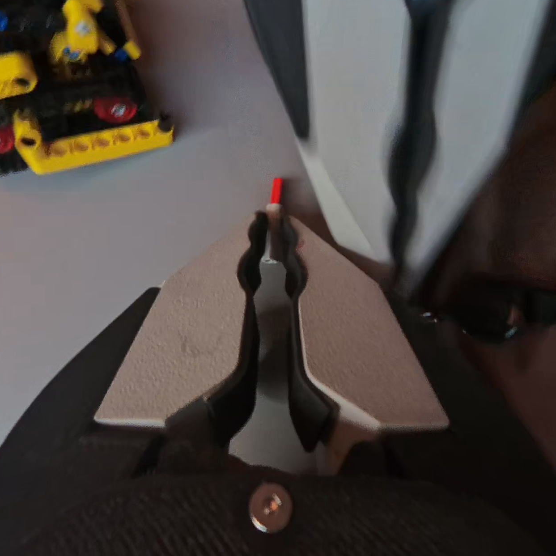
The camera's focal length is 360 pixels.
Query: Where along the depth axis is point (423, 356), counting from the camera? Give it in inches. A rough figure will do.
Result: 3
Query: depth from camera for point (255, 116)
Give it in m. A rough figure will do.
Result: 0.16
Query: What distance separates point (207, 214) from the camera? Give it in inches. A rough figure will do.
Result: 6
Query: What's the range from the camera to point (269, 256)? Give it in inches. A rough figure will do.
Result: 6
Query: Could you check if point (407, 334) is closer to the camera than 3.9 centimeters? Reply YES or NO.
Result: NO.
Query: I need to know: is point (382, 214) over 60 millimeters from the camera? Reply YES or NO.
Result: YES.
